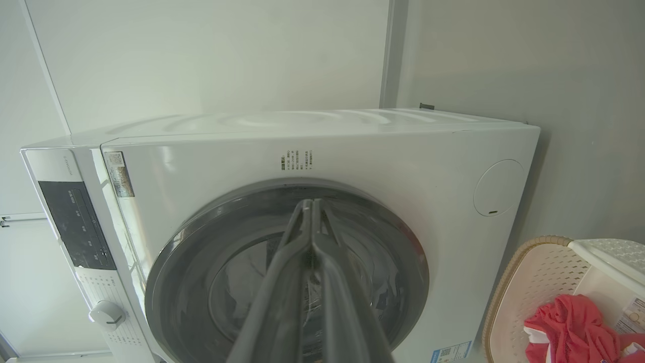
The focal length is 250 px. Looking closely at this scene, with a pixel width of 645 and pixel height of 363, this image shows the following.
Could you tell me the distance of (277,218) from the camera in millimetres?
401

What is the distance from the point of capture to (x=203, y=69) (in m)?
0.841

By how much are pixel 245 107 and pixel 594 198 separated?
38.06 inches

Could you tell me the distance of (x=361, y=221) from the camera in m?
0.415

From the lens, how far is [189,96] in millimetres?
868

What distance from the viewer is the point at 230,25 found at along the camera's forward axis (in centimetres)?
80.0

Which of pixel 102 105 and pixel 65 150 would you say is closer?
pixel 65 150

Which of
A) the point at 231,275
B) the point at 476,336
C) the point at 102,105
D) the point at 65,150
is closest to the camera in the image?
the point at 65,150

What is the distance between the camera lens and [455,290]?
546mm

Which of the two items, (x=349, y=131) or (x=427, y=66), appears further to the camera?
(x=427, y=66)

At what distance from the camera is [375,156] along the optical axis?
0.404 m

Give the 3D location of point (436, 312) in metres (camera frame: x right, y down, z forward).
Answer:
(0.262, 0.259, 0.561)

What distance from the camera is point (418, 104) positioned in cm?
89.1

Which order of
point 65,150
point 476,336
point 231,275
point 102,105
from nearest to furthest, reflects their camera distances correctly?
point 65,150, point 231,275, point 476,336, point 102,105

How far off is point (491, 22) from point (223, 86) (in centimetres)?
81.1

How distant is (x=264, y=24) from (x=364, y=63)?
0.376m

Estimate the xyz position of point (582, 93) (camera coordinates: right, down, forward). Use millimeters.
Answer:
(428, -175, 382)

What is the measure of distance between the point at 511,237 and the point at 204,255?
0.621 metres

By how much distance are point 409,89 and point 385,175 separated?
0.700m

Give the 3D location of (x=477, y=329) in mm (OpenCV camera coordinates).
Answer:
(398, 333, 615)

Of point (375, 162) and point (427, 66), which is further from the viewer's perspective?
point (427, 66)

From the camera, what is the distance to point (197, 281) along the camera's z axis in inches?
16.80

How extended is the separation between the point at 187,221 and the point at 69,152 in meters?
0.189
